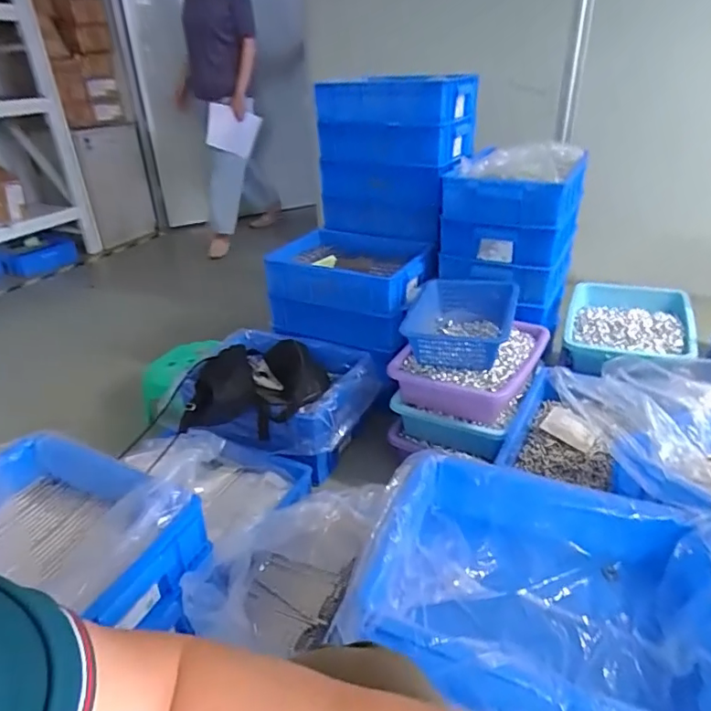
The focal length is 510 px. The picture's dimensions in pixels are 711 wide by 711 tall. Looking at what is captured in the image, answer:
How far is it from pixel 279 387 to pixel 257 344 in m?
0.252

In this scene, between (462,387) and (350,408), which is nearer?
(462,387)

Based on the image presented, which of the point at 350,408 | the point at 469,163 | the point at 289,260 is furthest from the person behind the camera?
the point at 289,260

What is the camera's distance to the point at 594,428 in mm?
1116

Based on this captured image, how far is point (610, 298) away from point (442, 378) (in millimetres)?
669

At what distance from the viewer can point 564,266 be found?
1407 millimetres

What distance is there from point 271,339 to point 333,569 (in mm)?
760

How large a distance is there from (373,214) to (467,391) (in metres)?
0.699

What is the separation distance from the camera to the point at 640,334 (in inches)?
50.60

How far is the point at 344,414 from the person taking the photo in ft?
3.976

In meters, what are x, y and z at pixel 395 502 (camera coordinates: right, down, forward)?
(0.059, 0.217, 0.760)

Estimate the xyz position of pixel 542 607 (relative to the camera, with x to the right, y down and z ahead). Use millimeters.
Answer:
(253, 340, 696)

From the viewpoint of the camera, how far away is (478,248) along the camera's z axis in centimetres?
132.6

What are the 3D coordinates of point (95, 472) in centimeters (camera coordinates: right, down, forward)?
(-45.9, 20.6, 90.9)

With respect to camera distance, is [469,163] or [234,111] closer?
[469,163]

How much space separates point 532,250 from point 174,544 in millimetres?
1029

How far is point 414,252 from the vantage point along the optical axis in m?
1.426

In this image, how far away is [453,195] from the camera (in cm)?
129.0

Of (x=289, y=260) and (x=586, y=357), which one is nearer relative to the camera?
(x=586, y=357)

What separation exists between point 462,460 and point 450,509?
3.47 inches

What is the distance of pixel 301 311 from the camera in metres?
1.469

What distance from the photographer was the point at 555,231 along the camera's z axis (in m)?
1.212

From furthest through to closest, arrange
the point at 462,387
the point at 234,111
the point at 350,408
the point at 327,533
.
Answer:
the point at 234,111
the point at 350,408
the point at 462,387
the point at 327,533
